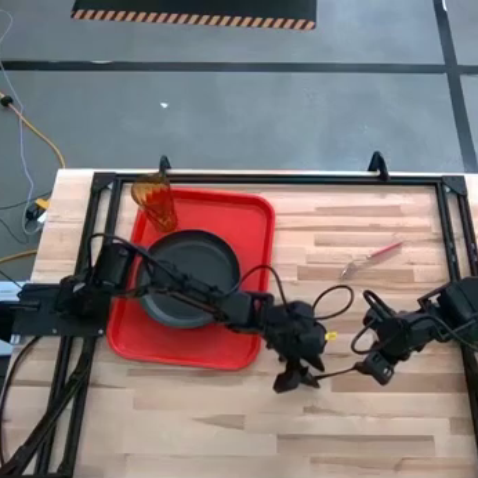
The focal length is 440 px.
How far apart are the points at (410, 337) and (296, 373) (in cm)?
25.7
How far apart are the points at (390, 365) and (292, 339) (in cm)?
19.7
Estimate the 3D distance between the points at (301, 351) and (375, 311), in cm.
16.6
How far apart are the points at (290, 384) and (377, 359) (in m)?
0.174
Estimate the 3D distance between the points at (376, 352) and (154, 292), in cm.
40.4
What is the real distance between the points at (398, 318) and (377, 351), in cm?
11.2
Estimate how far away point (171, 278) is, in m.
0.726
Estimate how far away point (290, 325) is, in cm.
80.6
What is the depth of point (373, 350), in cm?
79.6
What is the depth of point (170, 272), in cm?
72.6
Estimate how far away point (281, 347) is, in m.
0.885
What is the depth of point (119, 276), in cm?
71.1
